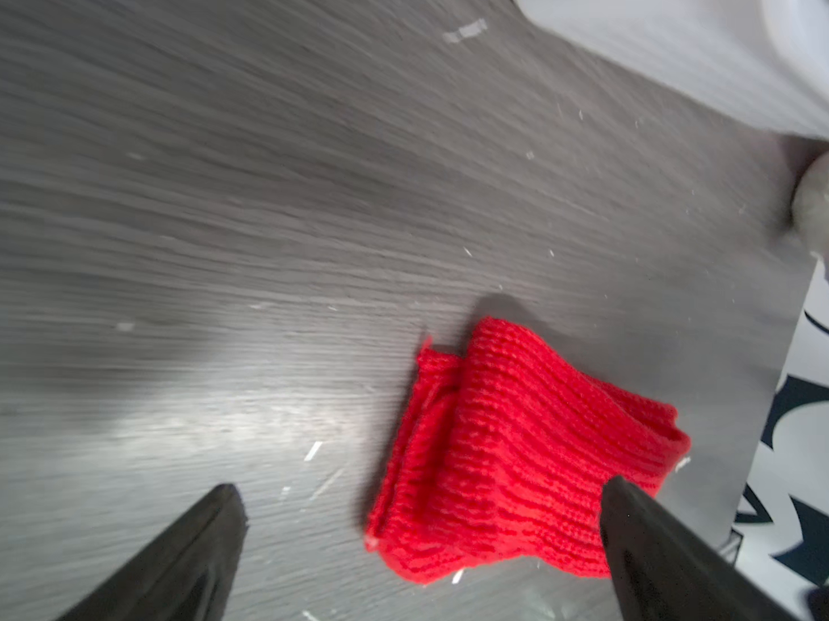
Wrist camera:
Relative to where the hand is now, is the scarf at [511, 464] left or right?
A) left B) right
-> B
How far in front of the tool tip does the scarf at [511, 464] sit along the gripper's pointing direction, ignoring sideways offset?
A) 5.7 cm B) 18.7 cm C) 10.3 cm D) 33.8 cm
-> A
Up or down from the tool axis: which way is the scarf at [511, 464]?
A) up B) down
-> B
